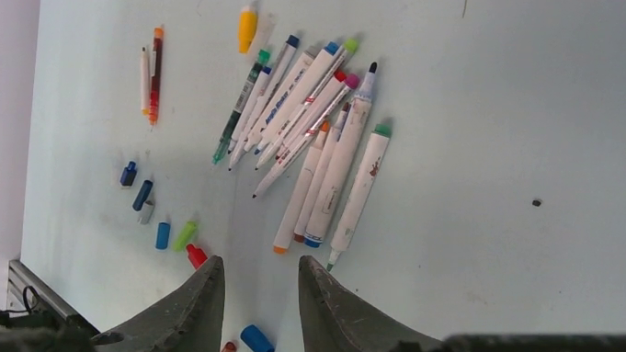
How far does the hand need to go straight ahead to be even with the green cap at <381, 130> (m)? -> About 0.136 m, forward only.
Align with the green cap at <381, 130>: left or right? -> Right for the green cap at <381, 130>.
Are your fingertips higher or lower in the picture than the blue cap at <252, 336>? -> The fingertips are higher in the picture.
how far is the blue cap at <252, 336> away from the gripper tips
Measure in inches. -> approx 8.5 in
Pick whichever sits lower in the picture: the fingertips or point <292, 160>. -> The fingertips are lower in the picture.
